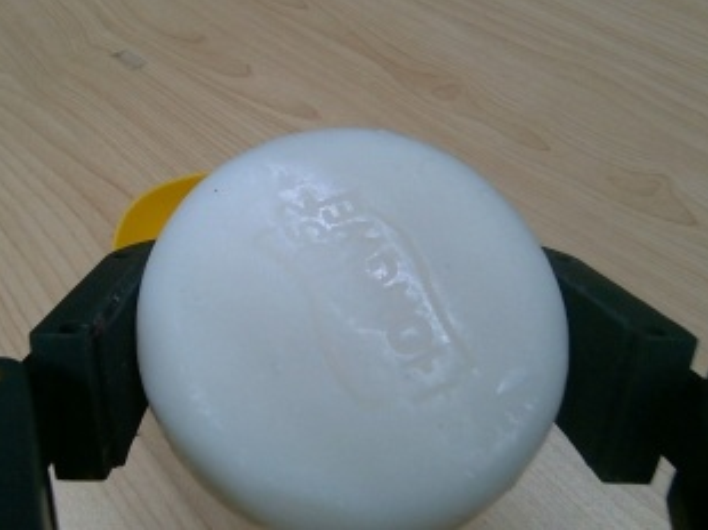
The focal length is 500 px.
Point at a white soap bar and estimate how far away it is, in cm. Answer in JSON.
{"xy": [352, 318], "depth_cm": 6.9}
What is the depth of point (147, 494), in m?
0.167
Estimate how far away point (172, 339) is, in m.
0.070
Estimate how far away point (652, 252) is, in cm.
20.4
